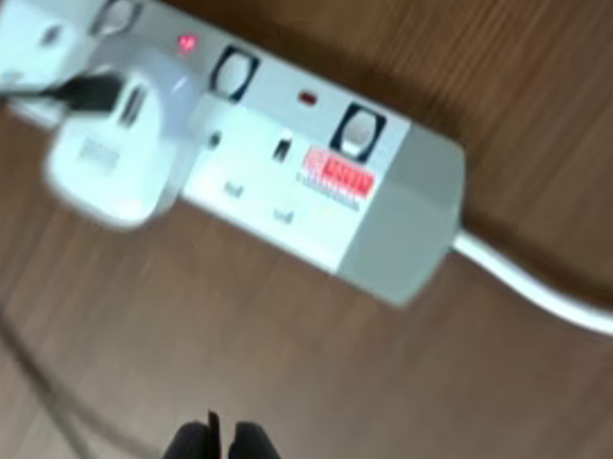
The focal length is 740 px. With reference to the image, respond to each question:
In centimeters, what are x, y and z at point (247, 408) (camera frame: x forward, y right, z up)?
(33.4, -2.7, -8.0)

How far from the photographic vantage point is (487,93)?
0.293 metres

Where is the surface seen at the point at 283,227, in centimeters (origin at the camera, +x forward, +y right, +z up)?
(29.2, -1.0, 0.1)

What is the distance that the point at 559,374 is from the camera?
30.8 centimetres

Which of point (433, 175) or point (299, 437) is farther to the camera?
point (299, 437)

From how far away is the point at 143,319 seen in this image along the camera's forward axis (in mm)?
335

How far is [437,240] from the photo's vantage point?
0.282 metres

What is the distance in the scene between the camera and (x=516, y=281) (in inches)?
11.60

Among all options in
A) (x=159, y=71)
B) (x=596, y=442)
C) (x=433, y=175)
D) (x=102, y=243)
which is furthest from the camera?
(x=102, y=243)

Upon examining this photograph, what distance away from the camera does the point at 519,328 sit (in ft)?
1.009

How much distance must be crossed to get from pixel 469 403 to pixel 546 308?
0.051m

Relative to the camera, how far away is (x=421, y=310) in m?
0.312

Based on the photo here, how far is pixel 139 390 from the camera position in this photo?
0.342 meters

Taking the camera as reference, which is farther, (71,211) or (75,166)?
(71,211)

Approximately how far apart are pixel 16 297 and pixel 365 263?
173mm

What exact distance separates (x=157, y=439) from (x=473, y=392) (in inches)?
5.72

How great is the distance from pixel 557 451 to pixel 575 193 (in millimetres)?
105

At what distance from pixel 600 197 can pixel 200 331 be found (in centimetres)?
17.4

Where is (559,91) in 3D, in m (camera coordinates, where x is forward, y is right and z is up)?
(0.288, 0.095, 0.053)

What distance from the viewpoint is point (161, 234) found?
12.84 inches

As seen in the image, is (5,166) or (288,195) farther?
(5,166)

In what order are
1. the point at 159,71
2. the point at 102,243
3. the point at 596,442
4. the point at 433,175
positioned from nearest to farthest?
the point at 159,71 < the point at 433,175 < the point at 596,442 < the point at 102,243

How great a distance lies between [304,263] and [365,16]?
0.345ft
